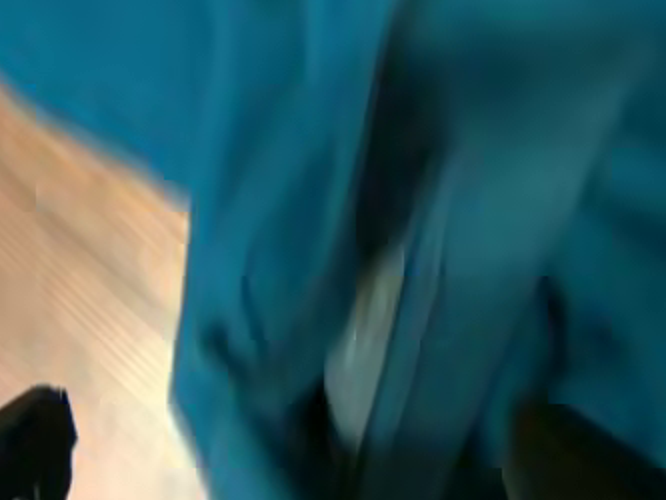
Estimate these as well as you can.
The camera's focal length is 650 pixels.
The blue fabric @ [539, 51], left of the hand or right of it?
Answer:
right
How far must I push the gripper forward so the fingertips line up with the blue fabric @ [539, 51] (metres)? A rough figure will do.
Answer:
0.10 m
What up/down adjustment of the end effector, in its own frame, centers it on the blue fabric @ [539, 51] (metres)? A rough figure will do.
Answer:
0.03 m up
